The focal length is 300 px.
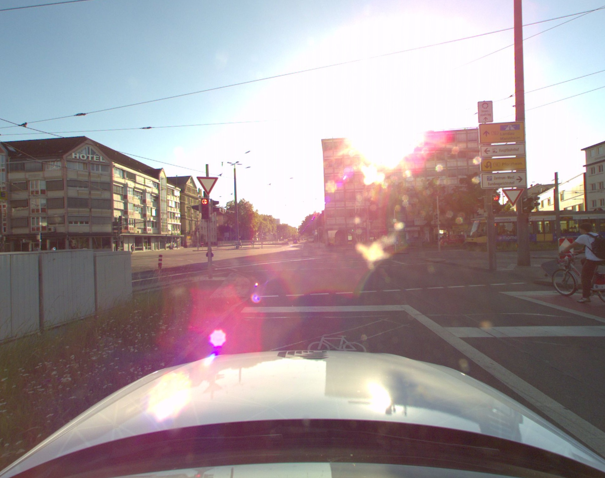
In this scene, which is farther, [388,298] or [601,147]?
[601,147]

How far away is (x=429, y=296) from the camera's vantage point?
7.58m

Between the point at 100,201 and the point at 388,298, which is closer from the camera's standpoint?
the point at 388,298

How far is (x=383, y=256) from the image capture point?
22.0 metres

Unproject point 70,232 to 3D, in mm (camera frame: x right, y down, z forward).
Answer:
(-38219, -1009, 49298)

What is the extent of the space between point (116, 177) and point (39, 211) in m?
12.8

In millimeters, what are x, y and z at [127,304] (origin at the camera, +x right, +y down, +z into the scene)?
(-2986, 1096, 5127)

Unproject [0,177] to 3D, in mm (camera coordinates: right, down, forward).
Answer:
(-50413, -10151, 49648)

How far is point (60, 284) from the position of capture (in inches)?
172

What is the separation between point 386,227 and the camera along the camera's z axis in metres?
50.1

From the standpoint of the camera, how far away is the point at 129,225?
58.4 m

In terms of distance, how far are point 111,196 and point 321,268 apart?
2056 inches

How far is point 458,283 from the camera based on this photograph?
31.0 ft

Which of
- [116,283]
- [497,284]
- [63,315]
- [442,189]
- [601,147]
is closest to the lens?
[63,315]

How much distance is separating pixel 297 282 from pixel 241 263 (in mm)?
9856

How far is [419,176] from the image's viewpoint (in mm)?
53802

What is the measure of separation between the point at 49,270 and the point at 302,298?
517cm

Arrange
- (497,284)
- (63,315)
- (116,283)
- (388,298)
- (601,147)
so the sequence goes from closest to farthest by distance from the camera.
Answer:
(63,315)
(116,283)
(388,298)
(497,284)
(601,147)

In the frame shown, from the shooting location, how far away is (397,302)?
6.99 meters

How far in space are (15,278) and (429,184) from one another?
51442mm

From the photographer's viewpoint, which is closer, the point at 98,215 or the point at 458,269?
the point at 458,269

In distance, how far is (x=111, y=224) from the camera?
5170 centimetres

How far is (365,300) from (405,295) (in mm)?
1241
